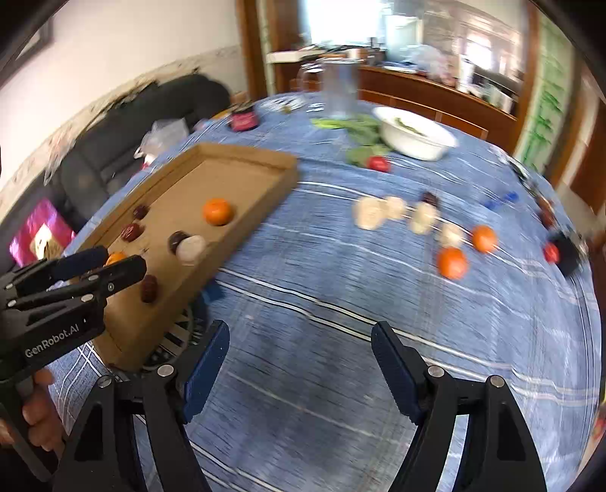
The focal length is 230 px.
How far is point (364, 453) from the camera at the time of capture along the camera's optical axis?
0.393 ft

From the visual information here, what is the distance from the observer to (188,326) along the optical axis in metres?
0.188

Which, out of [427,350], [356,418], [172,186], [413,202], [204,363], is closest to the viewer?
[204,363]

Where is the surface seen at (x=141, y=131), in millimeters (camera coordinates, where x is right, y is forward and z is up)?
(-780, 815, 639)

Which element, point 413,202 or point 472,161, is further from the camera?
point 472,161

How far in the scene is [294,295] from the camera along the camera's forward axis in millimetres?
202

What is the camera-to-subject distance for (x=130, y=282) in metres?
0.125

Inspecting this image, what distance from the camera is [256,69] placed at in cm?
109.7

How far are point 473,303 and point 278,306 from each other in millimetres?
191

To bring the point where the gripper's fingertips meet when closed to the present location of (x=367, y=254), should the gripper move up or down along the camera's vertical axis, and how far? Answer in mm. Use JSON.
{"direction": "up", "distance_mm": 43}

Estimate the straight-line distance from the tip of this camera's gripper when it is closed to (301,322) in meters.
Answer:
0.059

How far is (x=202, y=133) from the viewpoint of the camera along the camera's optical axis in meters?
0.434

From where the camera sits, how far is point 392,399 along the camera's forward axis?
143mm

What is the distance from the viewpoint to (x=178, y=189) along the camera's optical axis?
1.042 ft

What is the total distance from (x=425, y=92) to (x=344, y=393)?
3.230ft

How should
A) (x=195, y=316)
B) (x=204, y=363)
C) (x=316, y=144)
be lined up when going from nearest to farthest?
(x=204, y=363)
(x=195, y=316)
(x=316, y=144)

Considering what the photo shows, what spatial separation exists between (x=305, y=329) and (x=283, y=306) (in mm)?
28

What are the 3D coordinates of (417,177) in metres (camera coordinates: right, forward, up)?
(0.177, 0.300, 0.126)

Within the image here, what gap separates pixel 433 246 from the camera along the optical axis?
0.740ft

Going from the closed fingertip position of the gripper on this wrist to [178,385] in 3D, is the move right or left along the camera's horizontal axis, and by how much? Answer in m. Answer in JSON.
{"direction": "left", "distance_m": 0.042}

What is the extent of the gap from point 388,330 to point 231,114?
0.496m

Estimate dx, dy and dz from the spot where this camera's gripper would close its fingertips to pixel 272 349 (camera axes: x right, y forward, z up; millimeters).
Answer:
(-23, 45, -34)

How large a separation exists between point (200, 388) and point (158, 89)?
1408mm

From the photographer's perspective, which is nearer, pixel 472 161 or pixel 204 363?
pixel 204 363

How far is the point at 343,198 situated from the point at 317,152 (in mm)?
118

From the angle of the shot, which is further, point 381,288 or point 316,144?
point 316,144

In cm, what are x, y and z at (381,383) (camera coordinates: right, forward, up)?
(6.3, 15.2, -9.4)
